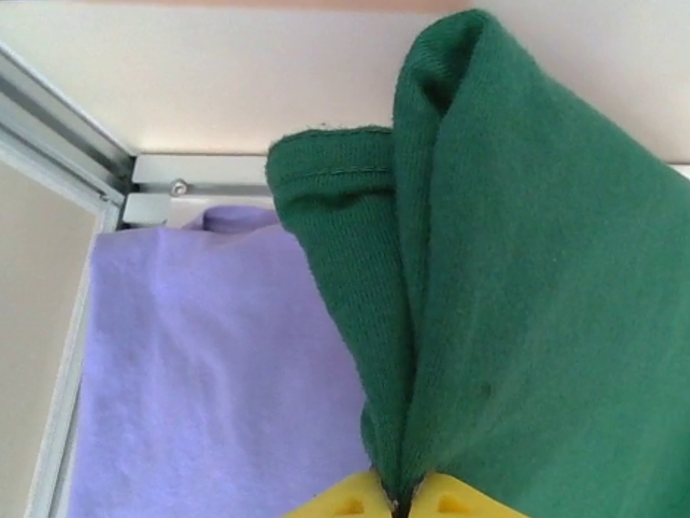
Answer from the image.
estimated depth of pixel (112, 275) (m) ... 0.337
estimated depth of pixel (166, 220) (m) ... 0.399
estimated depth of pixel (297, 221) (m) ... 0.106
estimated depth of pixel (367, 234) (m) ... 0.101
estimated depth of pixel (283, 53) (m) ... 0.297
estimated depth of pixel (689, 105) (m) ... 0.280
